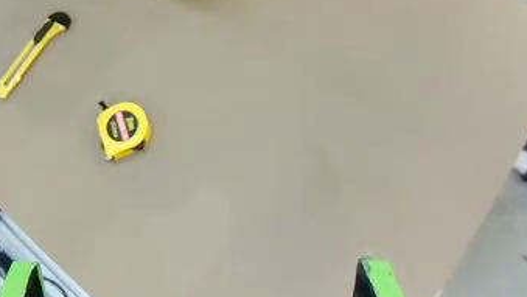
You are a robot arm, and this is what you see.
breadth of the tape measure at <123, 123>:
0.063 meters
